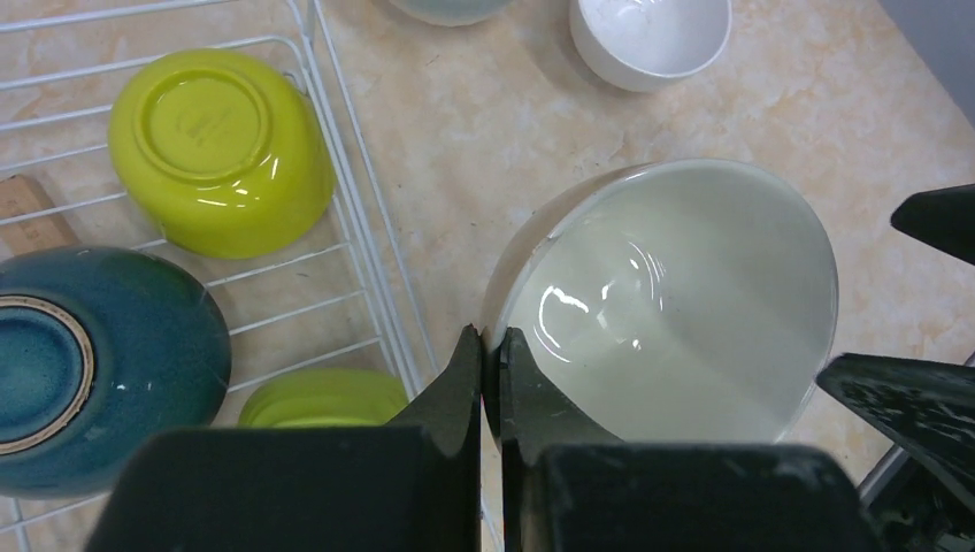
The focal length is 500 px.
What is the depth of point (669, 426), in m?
0.185
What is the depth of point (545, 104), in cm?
35.6
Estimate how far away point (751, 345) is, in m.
0.177
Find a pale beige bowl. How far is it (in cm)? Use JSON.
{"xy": [678, 311], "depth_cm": 18.9}
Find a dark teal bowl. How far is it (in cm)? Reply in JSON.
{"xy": [91, 367], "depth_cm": 19.5}
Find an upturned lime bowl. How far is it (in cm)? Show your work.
Pixel: (219, 150)
Opposite edges: (149, 215), (297, 87)
Size in the image = sqrt((297 - 149)^2 + (215 - 87)^2) = 196 px
Real size: about 9.6 cm
Distance = focal length * real size / size in the image = 500 * 9.6 / 196 = 24.5 cm
